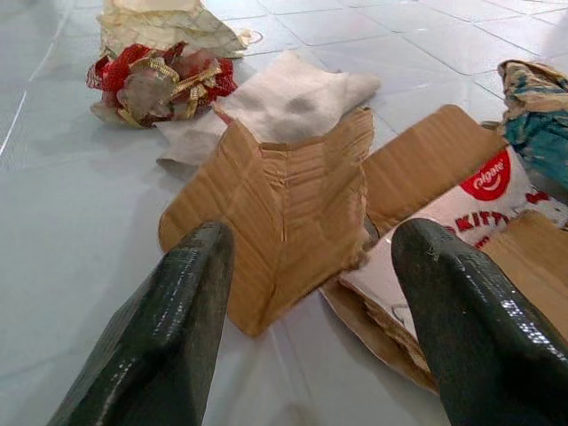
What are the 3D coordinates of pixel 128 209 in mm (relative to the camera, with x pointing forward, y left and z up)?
(155, 66, 0)

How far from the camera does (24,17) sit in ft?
1.121

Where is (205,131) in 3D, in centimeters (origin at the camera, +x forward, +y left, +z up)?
(18.5, 3.9, 4.0)

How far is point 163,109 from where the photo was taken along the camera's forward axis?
201mm

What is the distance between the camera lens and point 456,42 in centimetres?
35.4

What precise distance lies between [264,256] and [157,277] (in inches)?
2.45

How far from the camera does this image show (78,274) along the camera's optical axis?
12.8cm

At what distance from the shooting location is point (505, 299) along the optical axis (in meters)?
0.062

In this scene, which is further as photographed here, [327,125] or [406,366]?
[327,125]

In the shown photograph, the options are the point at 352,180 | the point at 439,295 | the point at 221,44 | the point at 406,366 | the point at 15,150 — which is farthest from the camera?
the point at 221,44

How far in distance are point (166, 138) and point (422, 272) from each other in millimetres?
153

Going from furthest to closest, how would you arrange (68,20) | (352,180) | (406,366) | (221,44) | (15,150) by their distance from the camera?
(68,20) > (221,44) > (15,150) > (352,180) > (406,366)

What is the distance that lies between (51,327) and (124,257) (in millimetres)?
32

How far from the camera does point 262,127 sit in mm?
193

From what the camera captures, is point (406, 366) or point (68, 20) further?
point (68, 20)

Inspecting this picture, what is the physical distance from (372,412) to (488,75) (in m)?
0.290

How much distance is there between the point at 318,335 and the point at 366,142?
3.19 inches

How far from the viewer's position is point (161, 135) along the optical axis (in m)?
0.197

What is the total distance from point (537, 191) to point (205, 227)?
14.2 cm

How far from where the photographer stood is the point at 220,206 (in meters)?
0.133

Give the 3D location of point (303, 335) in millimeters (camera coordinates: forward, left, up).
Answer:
(115, -7, -40)

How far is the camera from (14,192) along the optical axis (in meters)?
0.159

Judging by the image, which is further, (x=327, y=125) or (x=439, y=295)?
(x=327, y=125)
